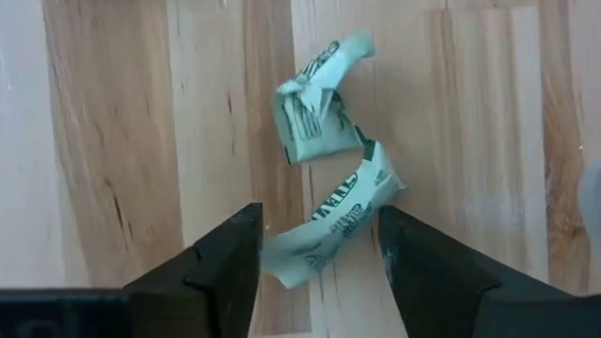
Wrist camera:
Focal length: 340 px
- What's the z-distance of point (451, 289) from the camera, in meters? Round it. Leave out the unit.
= 0.07
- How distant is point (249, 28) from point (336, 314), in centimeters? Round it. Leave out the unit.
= 11
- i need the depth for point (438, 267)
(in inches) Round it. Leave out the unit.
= 3
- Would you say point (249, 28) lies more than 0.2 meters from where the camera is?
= Nope
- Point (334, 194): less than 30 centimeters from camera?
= Yep
